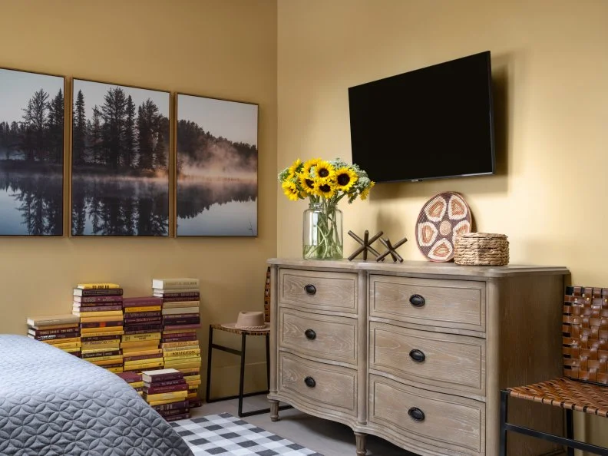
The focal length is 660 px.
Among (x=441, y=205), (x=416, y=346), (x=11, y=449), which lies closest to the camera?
(x=11, y=449)

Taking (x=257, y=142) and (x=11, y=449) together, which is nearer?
(x=11, y=449)

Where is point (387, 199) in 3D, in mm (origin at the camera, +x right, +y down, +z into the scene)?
(469, -162, 3691)

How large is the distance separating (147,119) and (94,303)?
1.16 meters

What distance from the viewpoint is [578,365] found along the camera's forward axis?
2578mm

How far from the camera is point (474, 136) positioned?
3066 mm

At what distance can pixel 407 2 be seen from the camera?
360 cm

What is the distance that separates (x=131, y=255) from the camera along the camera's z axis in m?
3.96

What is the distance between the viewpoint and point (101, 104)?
3.85 m

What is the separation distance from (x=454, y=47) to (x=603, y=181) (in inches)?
42.6

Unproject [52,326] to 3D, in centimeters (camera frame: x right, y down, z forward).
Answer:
(-134, 53, 350)

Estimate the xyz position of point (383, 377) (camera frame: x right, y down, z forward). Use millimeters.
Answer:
(360, 676, 2967)

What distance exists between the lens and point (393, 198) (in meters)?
3.65

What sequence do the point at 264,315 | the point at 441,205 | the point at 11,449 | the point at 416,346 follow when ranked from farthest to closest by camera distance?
the point at 264,315, the point at 441,205, the point at 416,346, the point at 11,449

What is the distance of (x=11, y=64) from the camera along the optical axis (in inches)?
140

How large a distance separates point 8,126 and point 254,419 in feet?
6.95

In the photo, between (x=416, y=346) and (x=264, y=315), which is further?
(x=264, y=315)

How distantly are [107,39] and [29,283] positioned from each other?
1495 millimetres

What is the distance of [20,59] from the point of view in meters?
3.60

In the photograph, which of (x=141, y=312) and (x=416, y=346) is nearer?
(x=416, y=346)

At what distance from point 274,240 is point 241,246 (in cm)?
27

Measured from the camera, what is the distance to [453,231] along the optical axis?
3.25 metres

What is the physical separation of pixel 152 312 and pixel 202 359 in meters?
0.58
